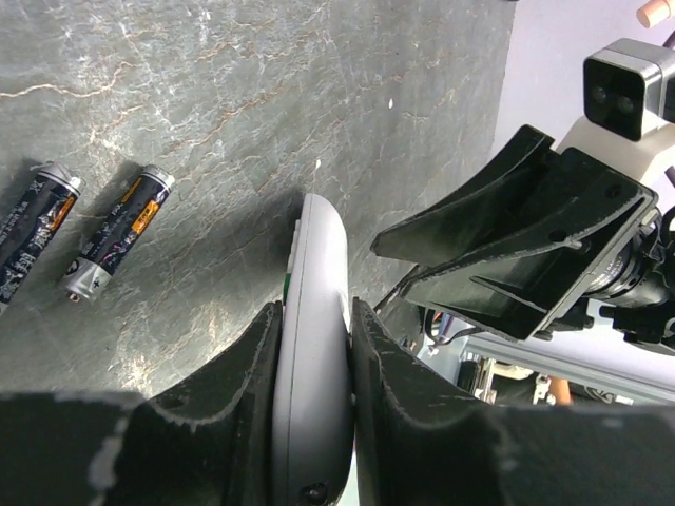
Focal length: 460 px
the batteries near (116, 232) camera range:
12 cm
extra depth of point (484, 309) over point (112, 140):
14 cm
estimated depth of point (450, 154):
47 cm
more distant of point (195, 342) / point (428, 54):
point (428, 54)
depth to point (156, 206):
13 cm
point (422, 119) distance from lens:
37 cm
